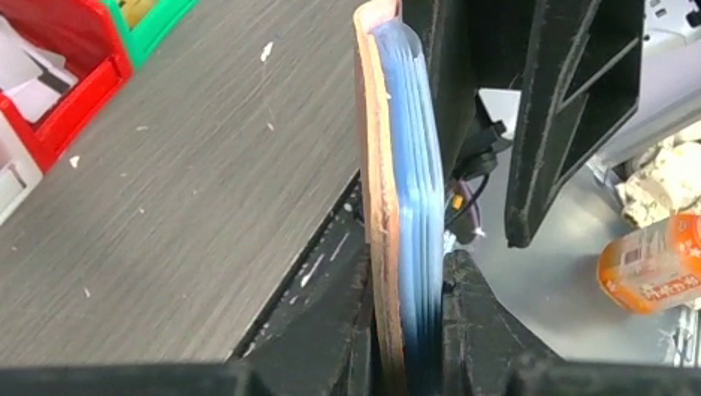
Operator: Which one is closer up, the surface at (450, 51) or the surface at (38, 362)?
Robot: The surface at (450, 51).
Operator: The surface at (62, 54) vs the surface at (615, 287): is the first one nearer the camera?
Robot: Yep.
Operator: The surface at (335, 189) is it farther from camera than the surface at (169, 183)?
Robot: Yep.
